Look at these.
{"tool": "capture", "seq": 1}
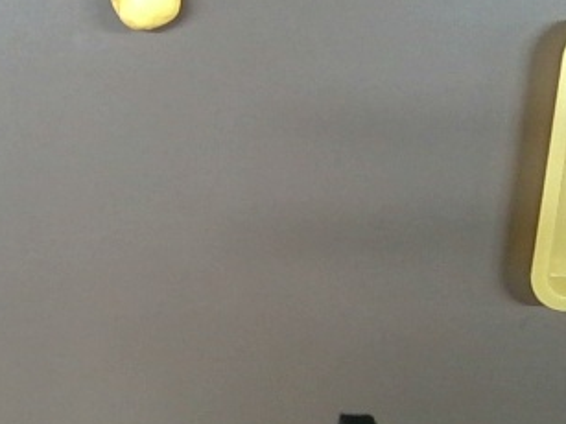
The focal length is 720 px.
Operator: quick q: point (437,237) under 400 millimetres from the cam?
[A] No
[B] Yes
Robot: [A] No
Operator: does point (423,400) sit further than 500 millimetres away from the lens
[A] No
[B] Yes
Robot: [B] Yes
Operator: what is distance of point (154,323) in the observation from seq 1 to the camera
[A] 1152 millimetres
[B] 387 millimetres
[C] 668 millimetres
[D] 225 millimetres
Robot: [C] 668 millimetres
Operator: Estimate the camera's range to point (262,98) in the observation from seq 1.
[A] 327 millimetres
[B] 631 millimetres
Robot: [B] 631 millimetres
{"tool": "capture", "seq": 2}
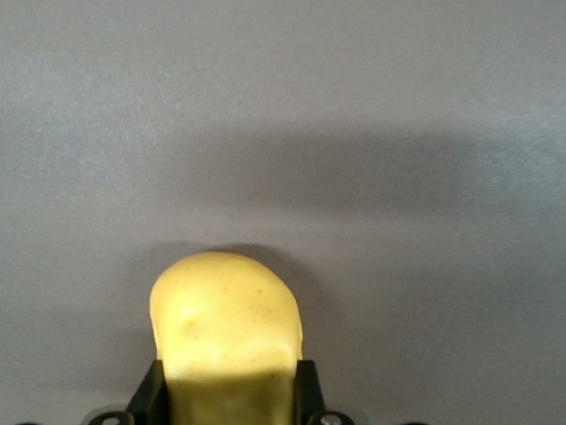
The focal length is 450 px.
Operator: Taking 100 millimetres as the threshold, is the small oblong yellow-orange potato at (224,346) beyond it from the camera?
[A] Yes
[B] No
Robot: [A] Yes
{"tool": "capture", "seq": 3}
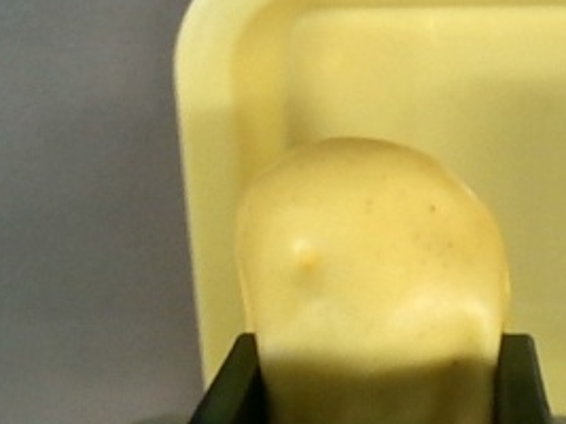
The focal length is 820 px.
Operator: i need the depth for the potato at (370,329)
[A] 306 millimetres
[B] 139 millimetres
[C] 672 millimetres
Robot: [B] 139 millimetres
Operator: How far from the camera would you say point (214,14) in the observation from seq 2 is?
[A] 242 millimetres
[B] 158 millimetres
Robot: [B] 158 millimetres
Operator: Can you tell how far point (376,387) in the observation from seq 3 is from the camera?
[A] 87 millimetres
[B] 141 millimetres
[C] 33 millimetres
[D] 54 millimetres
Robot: [B] 141 millimetres
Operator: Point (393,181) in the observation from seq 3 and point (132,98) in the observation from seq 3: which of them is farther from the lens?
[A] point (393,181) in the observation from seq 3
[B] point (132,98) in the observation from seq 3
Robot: [B] point (132,98) in the observation from seq 3
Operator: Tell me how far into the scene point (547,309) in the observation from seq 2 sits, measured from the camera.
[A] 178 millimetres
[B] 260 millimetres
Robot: [A] 178 millimetres
